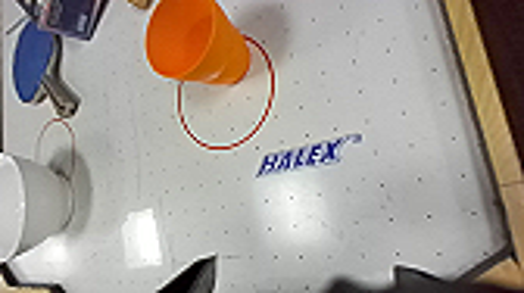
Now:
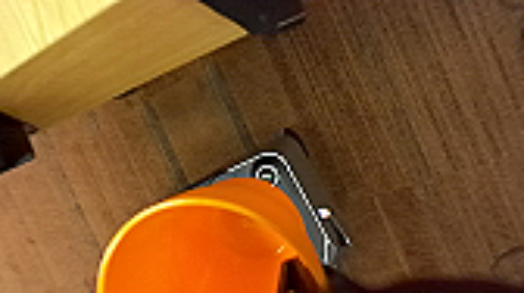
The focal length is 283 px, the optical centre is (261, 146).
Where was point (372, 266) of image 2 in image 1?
out of view
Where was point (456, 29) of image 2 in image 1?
out of view
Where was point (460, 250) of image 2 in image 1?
out of view
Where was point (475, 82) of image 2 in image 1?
out of view
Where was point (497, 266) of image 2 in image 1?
out of view
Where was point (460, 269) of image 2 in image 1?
out of view
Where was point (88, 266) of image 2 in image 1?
out of view
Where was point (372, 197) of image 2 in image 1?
out of view
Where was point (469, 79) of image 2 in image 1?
out of view
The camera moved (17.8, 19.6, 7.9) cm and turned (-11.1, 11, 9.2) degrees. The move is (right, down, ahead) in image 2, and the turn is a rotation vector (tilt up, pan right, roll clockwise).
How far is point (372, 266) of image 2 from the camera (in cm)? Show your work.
Match in image 1: out of view, so can't triangulate
Estimated depth ≈ 93.5 cm
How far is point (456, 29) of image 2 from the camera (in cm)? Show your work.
Match in image 1: out of view, so can't triangulate
Estimated depth ≈ 74.8 cm
